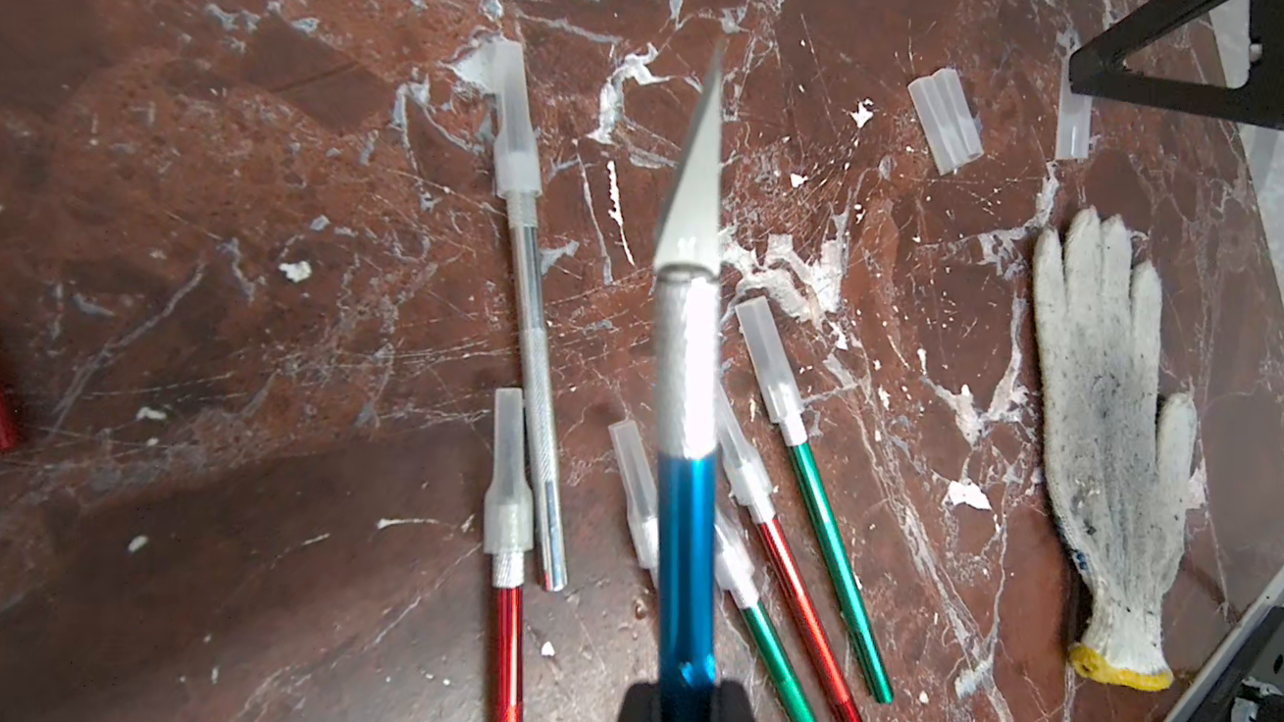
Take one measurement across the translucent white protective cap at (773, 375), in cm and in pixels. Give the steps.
Physical span: about 4.9 cm
Edge pixels: (751, 299), (795, 445)
Span in the image = sqrt((795 - 751)^2 + (445 - 299)^2) = 152 px
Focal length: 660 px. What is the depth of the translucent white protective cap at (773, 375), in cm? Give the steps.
Depth = focal length * physical span / span in the image = 660 * 4.9 / 152 = 21.3 cm
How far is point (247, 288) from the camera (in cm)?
15.7
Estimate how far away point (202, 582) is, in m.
0.15
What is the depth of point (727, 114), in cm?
24.0
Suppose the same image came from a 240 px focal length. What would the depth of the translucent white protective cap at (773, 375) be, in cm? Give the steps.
Depth = focal length * physical span / span in the image = 240 * 4.9 / 152 = 7.7 cm
